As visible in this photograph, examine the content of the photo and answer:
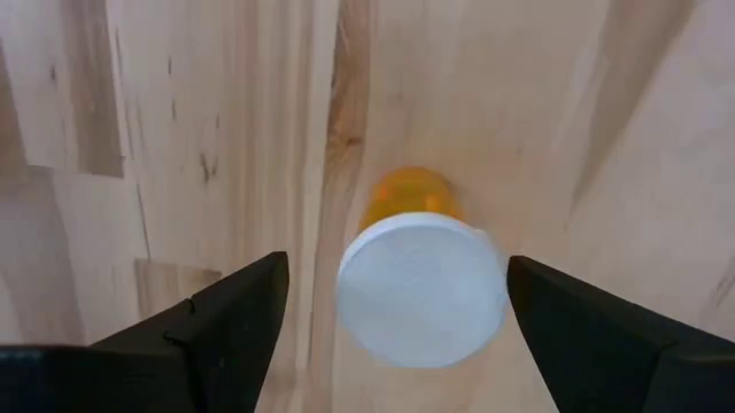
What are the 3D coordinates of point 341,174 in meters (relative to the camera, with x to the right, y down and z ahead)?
(-0.012, -0.015, 0.157)

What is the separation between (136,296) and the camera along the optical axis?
0.608ft

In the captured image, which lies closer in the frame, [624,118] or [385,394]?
[624,118]

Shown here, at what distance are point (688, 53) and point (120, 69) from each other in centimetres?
21.5

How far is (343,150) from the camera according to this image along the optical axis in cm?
15.3

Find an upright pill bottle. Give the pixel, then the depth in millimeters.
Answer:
(423, 281), 99 millimeters

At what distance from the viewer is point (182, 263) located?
17.7cm

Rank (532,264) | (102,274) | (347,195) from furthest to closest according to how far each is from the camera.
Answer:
(102,274), (347,195), (532,264)

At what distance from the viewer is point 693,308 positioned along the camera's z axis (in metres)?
0.168

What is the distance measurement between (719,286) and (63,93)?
293mm

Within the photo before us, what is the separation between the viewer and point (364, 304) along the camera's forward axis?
0.102 m

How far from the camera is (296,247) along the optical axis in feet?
0.558

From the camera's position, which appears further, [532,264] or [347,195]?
[347,195]

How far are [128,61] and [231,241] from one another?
8.4 centimetres

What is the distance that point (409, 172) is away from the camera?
0.504 ft

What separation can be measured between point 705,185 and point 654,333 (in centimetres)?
12.6

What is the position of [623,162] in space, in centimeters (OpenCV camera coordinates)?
(10.1, -1.9, 14.7)

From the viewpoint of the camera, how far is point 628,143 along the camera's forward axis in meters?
0.145
